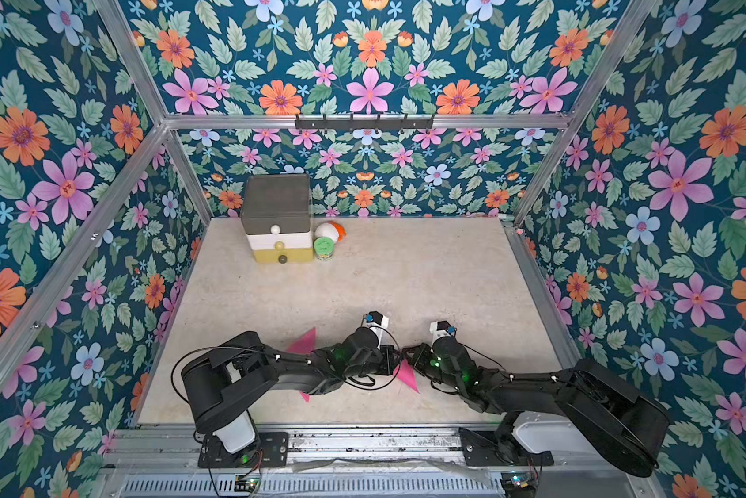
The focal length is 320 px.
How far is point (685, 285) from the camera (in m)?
0.658
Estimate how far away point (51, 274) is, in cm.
59.8
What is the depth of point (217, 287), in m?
1.041
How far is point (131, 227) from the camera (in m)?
0.852
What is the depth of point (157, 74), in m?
0.858
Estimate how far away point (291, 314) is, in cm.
97.9
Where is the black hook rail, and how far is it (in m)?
(325, 124), 0.931 m
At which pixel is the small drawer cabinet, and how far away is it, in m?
(276, 222), 0.956 m
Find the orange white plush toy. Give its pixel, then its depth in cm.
(328, 228), 111.9 cm
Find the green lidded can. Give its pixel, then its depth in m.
(324, 247), 1.070 m
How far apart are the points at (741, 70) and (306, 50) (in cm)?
84.6
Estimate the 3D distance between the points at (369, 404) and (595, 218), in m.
0.790
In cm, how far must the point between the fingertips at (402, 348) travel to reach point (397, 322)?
9.1
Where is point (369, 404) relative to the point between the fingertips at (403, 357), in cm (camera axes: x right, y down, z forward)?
-9.1, 11.3, -1.4
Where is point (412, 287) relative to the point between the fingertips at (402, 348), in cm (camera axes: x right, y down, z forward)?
5.9, -14.9, 15.2
